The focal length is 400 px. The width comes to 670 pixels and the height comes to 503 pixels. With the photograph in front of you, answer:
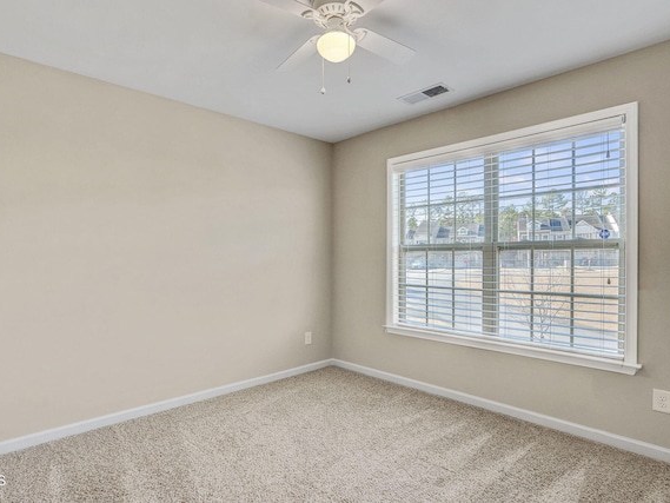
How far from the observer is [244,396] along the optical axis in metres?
3.39

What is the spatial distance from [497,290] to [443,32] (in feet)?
6.09

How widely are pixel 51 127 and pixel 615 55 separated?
362 centimetres

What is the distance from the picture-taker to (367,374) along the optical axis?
395cm

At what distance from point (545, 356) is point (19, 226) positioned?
3550 mm

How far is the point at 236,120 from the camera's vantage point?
354 cm

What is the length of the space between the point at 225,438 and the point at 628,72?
3441mm

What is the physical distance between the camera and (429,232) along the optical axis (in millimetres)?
3522

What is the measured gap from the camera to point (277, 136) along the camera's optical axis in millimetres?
3854

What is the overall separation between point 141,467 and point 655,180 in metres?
3.41

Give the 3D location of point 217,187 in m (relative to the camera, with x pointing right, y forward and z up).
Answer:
(-1.01, 3.42, 0.55)

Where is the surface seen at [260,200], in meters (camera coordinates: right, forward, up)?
(-0.69, 3.73, 0.48)

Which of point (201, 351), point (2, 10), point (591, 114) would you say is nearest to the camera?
point (2, 10)

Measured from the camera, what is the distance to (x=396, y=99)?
3.11 meters

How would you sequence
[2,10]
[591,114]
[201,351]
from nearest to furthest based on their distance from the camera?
[2,10] < [591,114] < [201,351]

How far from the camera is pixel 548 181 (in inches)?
108

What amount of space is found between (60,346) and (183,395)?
3.18 ft

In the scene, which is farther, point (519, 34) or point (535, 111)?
point (535, 111)

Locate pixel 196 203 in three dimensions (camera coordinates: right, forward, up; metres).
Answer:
(-1.14, 3.29, 0.40)

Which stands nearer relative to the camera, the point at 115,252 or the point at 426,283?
the point at 115,252

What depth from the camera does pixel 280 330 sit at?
12.7ft

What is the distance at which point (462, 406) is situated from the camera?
10.1 feet
